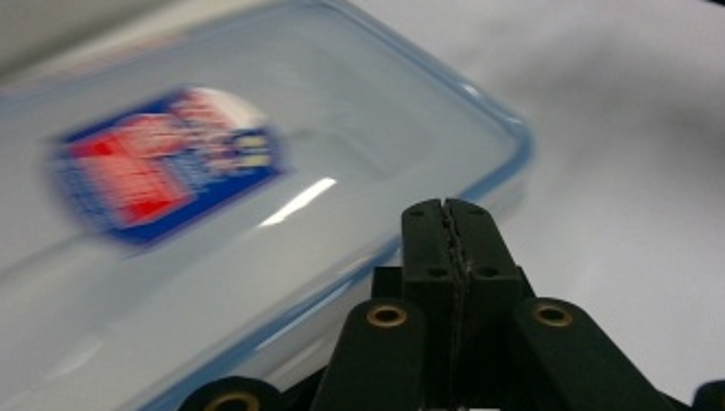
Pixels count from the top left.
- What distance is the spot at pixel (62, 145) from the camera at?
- 21.7 cm
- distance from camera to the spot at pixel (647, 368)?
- 16.5 cm
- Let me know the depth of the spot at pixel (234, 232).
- 19.6 cm
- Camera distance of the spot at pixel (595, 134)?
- 25.1 cm
